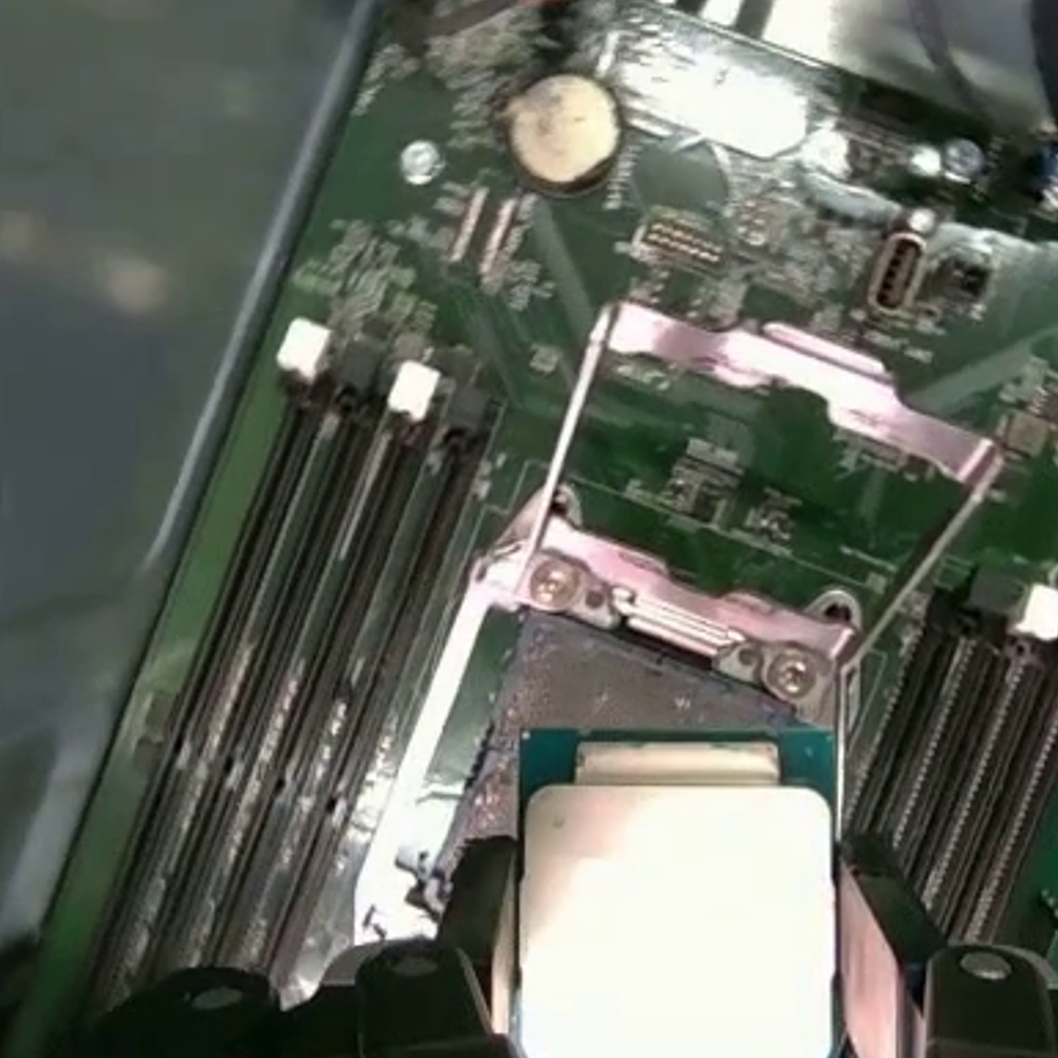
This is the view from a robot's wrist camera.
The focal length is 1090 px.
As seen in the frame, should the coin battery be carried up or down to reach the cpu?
down
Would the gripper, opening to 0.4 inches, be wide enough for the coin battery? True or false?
false
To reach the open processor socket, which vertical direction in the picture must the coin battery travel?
down
